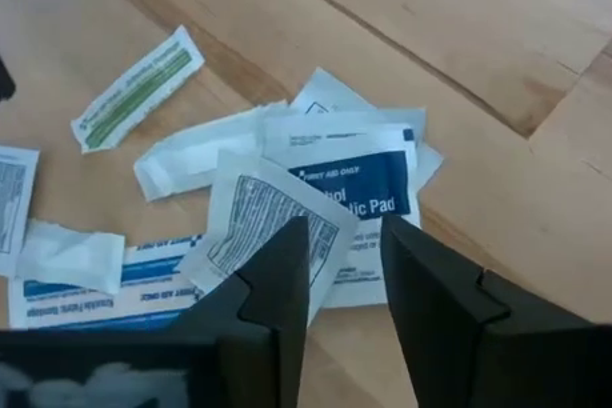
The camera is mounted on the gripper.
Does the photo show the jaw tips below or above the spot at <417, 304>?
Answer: above
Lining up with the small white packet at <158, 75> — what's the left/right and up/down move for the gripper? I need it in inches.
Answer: left 2.7 inches / up 1.2 inches
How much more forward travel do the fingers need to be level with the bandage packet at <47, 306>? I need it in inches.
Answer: ~1.5 inches
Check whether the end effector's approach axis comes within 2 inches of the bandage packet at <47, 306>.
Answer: no
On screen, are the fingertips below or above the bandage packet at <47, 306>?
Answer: above
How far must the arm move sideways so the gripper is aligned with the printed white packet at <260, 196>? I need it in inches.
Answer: left 1.1 inches
